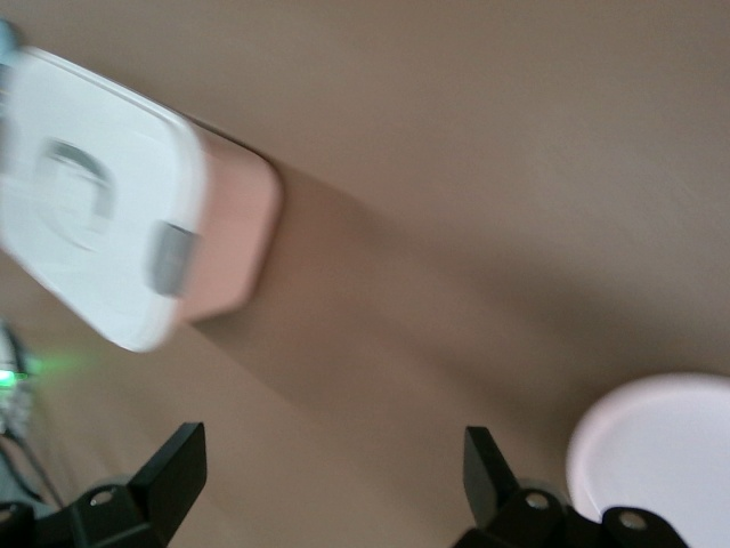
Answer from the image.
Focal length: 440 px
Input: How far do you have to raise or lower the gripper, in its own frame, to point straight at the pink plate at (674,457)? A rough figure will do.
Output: 11 cm down
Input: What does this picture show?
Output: It shows a slightly blurry view past two black gripper fingers of a white-lidded pink container and a pale round item on a brownish surface.
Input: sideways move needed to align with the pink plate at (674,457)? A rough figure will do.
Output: 26 cm right
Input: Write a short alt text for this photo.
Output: A robot gripper over a brown surface with a lidded pink container and a pale round object.
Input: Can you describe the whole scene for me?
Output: A pink container with a white lid and a grey clip sits on a plain brownish surface, with a pale round object at the lower right. Two black gripper fingers reach in from the bottom edge. At the left edge there is a glowing green light near some dark wires.
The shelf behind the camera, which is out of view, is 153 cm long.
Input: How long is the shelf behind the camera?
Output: The shelf is 153 cm long.
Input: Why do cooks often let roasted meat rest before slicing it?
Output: Resting helps the meat keep more of its juices when it is cut.
